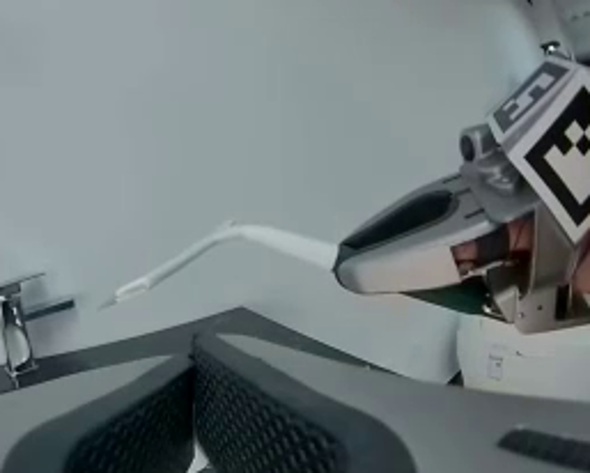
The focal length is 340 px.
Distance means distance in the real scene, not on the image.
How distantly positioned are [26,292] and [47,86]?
1.331ft

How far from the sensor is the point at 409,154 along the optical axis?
1267 mm

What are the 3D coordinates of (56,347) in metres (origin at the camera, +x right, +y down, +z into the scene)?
(-0.435, 0.233, 0.554)

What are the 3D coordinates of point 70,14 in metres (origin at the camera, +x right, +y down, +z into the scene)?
(-0.439, -0.450, 0.508)

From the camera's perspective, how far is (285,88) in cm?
88.3

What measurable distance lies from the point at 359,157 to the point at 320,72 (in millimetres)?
285

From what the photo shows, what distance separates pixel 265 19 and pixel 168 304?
773 millimetres

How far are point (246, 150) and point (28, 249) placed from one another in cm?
53.0

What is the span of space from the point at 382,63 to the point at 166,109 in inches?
33.47

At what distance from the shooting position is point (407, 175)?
1256 millimetres

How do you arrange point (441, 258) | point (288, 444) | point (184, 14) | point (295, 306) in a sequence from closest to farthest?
1. point (288, 444)
2. point (441, 258)
3. point (184, 14)
4. point (295, 306)

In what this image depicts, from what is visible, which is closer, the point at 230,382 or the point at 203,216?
the point at 230,382

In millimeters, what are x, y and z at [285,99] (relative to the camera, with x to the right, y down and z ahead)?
(-13, -359, 882)

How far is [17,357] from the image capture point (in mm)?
465

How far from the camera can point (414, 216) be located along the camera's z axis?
271mm

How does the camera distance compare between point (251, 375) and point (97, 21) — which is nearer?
point (251, 375)

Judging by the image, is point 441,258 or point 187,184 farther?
point 187,184

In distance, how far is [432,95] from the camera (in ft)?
4.60

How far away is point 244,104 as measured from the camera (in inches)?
31.44

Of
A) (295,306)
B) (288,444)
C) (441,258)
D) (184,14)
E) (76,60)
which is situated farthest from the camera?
(295,306)

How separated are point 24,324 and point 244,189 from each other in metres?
0.55

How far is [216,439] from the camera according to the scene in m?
0.10

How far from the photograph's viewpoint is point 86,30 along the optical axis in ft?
1.76
